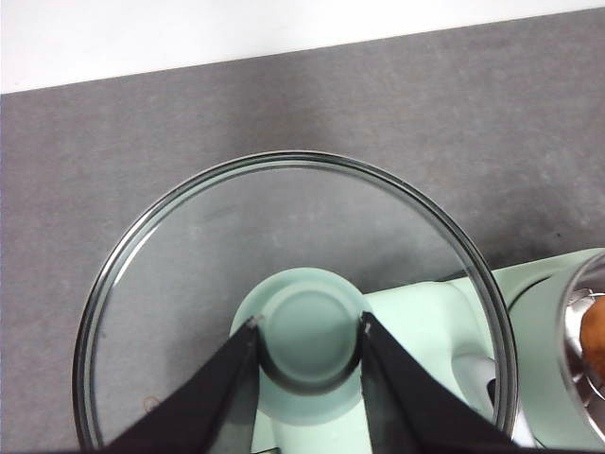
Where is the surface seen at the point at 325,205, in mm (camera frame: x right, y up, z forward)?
(17, 23, 445)

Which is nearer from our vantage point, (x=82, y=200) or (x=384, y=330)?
(x=384, y=330)

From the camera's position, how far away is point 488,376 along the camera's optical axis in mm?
276

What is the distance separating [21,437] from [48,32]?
1.217 ft

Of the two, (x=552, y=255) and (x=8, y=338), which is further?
(x=552, y=255)

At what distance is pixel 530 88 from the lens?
20.27 inches

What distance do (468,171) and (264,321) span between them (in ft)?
1.347

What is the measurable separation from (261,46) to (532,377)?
1.423ft

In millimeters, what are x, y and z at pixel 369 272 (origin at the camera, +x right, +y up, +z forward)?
(59, -45, 425)

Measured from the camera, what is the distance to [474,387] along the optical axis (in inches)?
11.28

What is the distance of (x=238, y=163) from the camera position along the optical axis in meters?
0.178

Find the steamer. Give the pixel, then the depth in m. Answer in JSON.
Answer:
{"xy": [539, 359], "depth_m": 0.295}

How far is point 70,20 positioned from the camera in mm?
411

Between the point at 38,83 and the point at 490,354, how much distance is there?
1.726 ft

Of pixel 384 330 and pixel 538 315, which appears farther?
pixel 538 315

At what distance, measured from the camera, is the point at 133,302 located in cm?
40.5

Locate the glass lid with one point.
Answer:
[190, 283]

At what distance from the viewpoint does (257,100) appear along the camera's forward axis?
1.608 feet

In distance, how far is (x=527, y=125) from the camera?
0.497 m

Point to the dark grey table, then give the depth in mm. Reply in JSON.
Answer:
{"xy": [143, 123], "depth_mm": 472}
